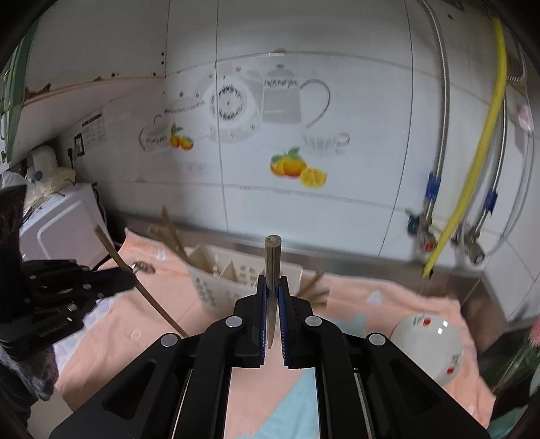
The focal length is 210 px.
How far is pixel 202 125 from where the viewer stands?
13.69 inches

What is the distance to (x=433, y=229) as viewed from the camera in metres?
0.313

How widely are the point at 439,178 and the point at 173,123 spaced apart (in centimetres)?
49.9

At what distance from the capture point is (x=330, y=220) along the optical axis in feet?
1.238

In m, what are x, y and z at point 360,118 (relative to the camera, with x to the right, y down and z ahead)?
(0.141, -0.173, 0.267)

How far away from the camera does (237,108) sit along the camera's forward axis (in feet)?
1.031

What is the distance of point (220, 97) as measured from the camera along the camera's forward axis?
1.014 ft

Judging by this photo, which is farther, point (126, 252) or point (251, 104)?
point (126, 252)

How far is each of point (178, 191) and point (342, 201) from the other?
35.7 cm

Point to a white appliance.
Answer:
[63, 226]

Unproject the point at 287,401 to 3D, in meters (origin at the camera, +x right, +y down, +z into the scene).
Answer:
(0.028, 0.278, 0.251)

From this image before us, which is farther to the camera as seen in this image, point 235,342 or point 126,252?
point 126,252

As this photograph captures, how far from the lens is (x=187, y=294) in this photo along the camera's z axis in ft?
1.453

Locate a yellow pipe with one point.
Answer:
(479, 162)

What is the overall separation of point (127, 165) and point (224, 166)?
0.317m

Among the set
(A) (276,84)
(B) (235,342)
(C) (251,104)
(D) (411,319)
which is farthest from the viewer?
(D) (411,319)

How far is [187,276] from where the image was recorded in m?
0.490

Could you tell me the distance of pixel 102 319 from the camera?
341 millimetres

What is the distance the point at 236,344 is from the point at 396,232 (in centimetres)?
37.7
